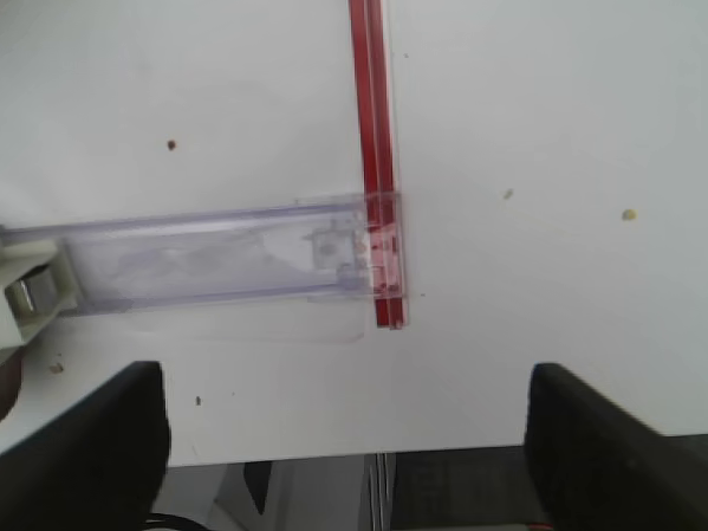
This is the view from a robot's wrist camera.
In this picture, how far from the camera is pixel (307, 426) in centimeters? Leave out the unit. 24
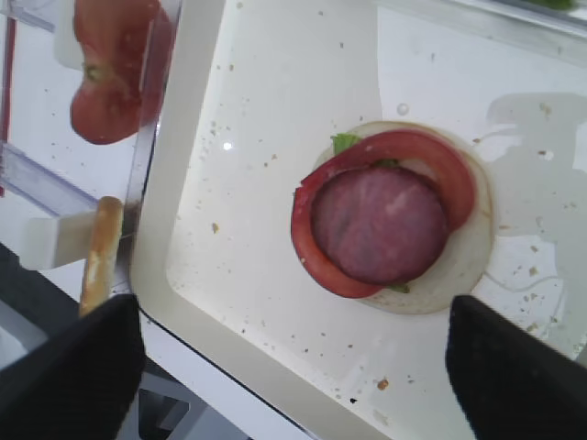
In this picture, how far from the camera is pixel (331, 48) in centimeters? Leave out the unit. 23
